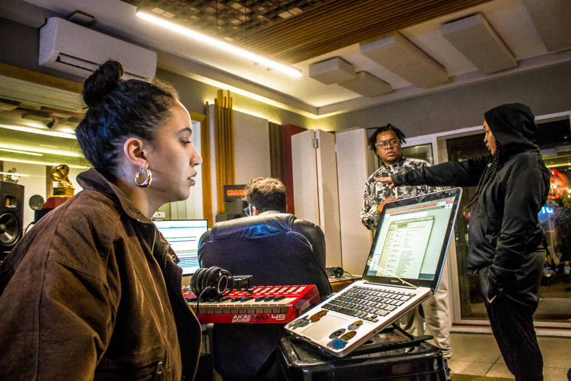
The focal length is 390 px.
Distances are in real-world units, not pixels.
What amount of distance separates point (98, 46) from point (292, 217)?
268 centimetres

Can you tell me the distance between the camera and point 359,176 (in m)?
5.14

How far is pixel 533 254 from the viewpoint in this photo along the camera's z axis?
1.86 m

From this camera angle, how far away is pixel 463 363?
332 centimetres

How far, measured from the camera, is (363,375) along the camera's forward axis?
2.64 feet

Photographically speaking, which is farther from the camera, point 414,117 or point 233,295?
point 414,117

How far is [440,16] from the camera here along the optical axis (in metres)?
3.57

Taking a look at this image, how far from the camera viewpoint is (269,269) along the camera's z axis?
1709 mm

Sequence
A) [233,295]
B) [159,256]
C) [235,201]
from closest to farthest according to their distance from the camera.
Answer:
[159,256]
[233,295]
[235,201]

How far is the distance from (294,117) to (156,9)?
9.62 ft

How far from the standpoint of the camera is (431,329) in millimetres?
3201

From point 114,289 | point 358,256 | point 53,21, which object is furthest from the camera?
point 358,256

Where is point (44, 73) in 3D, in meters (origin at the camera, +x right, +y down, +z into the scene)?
(-1.99, -0.97, 3.22)

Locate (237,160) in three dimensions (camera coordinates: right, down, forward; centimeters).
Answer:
(-59, -36, 476)

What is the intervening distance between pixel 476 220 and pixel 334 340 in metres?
1.48

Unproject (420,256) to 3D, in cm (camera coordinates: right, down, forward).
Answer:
(36, 18, 103)

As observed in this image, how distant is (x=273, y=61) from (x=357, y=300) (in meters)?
3.32

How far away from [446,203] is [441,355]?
15.7 inches

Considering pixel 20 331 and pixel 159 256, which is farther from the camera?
pixel 159 256

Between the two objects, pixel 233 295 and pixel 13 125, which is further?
pixel 13 125

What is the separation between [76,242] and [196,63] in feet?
13.5

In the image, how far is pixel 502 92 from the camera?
4793mm

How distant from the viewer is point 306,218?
5.09m
